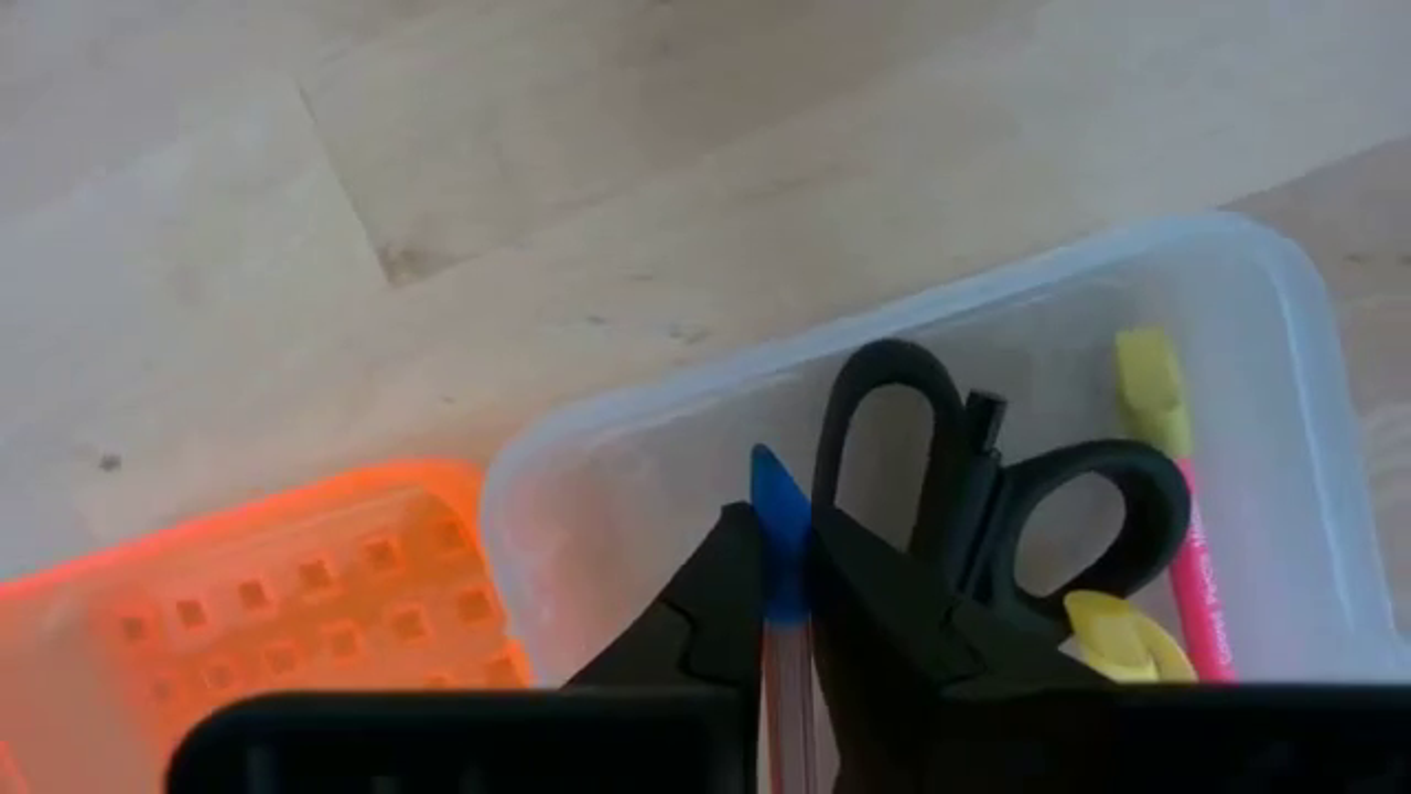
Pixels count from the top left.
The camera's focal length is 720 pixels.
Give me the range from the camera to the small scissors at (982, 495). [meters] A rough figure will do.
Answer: Maybe 0.12 meters.
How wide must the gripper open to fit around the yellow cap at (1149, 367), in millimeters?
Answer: Maybe 11 millimeters.
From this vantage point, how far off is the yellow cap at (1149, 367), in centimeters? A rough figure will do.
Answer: I'd estimate 13 centimeters.
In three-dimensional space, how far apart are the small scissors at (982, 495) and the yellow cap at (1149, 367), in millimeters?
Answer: Approximately 38 millimeters.
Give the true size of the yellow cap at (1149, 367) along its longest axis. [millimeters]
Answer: Around 21 millimeters, longest side.
